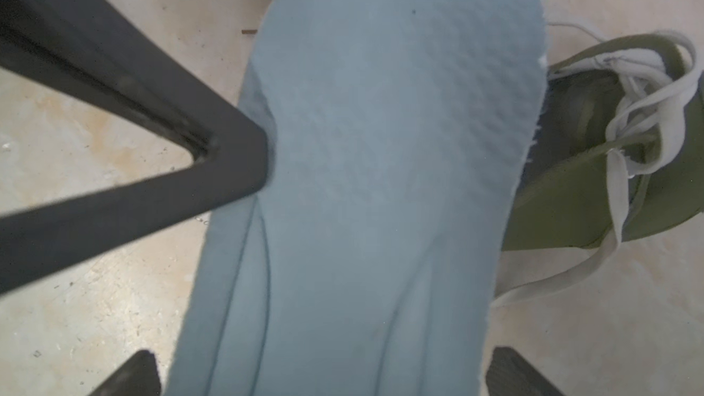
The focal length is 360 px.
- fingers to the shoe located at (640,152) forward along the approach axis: 9 centimetres
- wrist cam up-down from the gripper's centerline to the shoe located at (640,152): up 1 centimetre
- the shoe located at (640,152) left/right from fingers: right 15 centimetres
